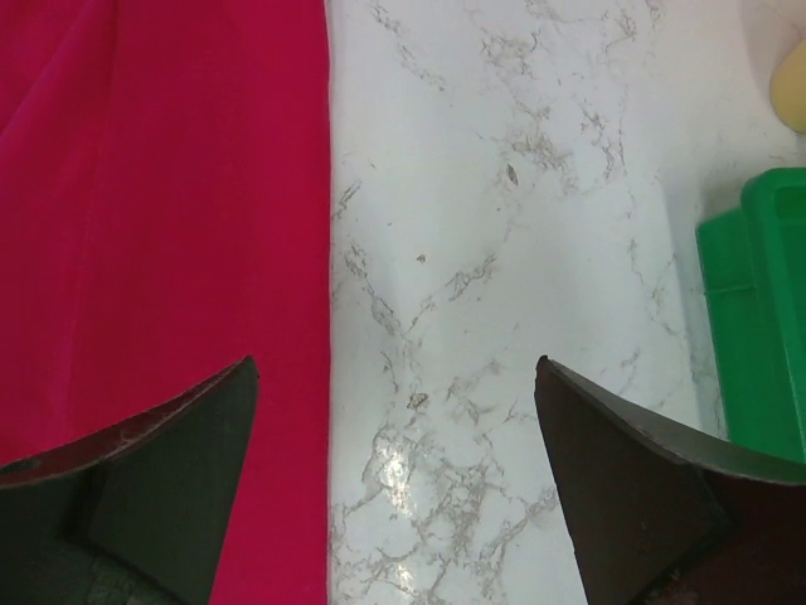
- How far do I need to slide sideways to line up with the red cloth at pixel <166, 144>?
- Left 12.2 centimeters.
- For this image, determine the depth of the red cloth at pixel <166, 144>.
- 26.1 centimeters.
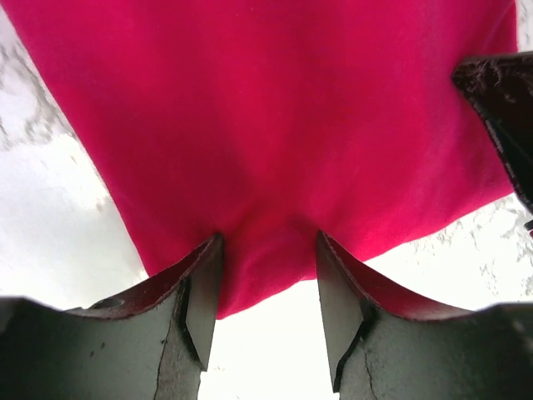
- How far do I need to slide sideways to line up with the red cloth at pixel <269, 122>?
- Right 0.1 centimeters.
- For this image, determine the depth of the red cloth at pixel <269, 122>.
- 14.0 centimeters.
